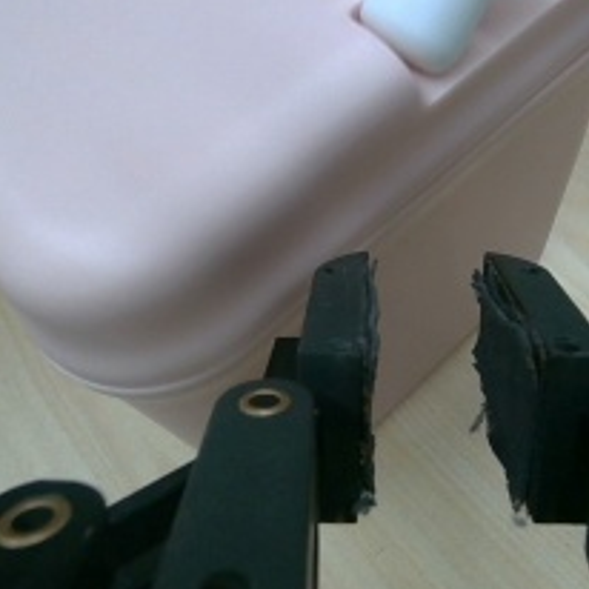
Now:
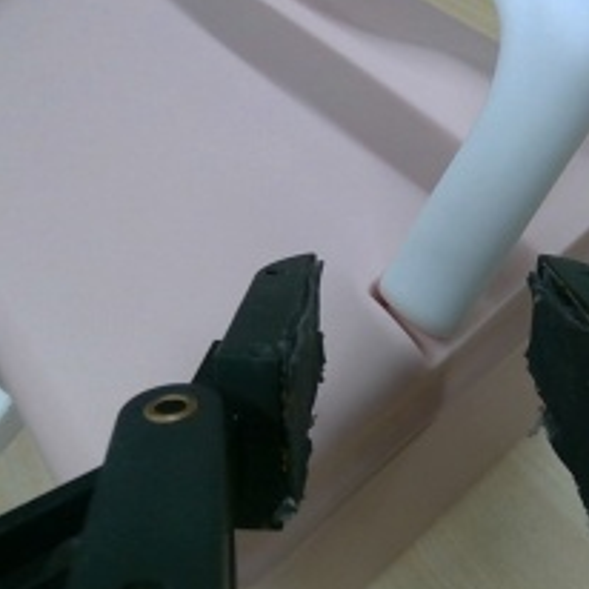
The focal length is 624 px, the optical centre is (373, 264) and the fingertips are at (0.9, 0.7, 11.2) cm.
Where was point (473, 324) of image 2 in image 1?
[468, 63]
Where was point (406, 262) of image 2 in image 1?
out of view
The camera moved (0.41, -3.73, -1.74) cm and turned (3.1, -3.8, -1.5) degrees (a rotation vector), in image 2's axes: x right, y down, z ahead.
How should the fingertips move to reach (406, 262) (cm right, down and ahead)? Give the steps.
Same point in image 1: out of view, so can't triangulate
Depth ≈ 11.6 cm
Right of the camera = (x - centre x) * depth / focal length = (406 - 373) * 11.6 / 624 = 0.6 cm
Down from the camera = (y - centre y) * depth / focal length = (262 - 264) * 11.6 / 624 = 0.0 cm
From the fingertips = (right, down, depth) - fingertips = (0.6, 0.0, 11.6) - (0.9, 0.7, 11.2) = (-0.3, -0.7, 0.4) cm
Would closing now pinch that exact spot? maybe
